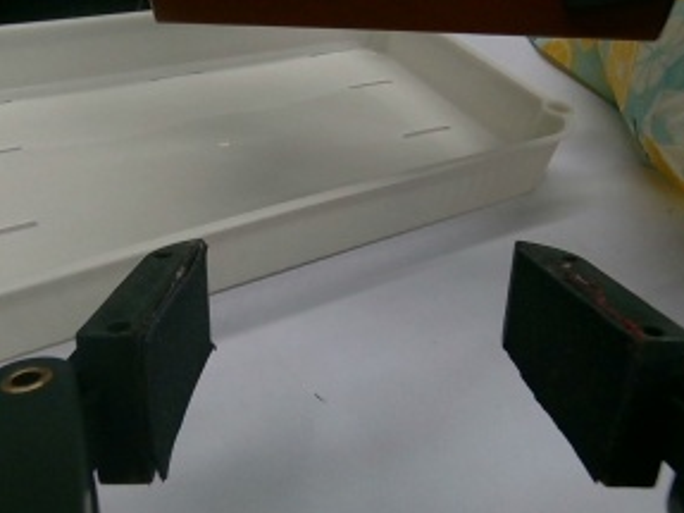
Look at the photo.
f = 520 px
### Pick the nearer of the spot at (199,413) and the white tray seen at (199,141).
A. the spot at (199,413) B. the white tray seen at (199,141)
A

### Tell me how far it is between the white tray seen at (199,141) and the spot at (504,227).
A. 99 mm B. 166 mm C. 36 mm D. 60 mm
B

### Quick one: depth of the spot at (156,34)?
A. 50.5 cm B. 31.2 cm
B

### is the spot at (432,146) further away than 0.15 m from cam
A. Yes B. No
A

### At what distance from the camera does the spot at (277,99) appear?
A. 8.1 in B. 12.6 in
B

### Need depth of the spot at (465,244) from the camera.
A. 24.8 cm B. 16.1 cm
A

